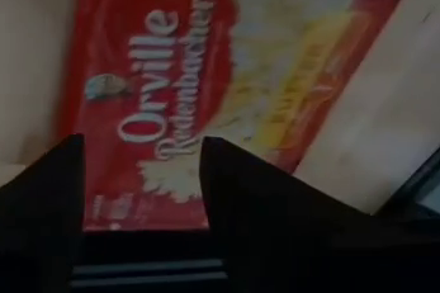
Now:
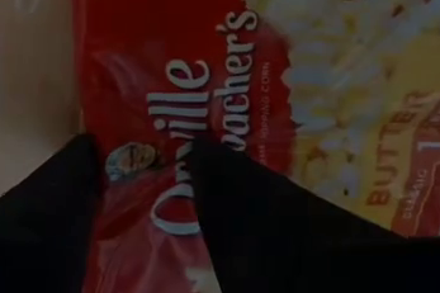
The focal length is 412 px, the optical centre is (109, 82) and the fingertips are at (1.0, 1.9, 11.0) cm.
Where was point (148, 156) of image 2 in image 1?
[119, 85]
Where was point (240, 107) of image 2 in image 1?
[197, 52]
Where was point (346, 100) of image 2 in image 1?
[270, 51]
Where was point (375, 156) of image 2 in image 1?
[283, 92]
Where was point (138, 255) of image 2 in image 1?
[103, 154]
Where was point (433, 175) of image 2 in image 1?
[317, 106]
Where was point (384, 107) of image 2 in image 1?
[295, 57]
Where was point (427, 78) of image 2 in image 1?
[325, 38]
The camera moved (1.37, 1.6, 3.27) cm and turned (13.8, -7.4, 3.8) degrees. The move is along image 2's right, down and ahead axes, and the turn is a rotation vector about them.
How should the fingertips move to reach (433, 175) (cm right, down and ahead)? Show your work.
Match in image 1: (317, 106)
Lens distortion: small, but there's too little parallax to triangulate reliably
Depth by eye: about 11.3 cm
Right of the camera = (x - centre x) * depth / focal length = (433 - 109) * 11.3 / 412 = 8.9 cm
Down from the camera = (y - centre y) * depth / focal length = (175 - 82) * 11.3 / 412 = 2.6 cm
From the fingertips = (right, down, depth) - fingertips = (8.9, 2.6, 11.3) - (1.0, 1.9, 11.0) = (7.9, 0.7, 0.3) cm
Between the fingers? no
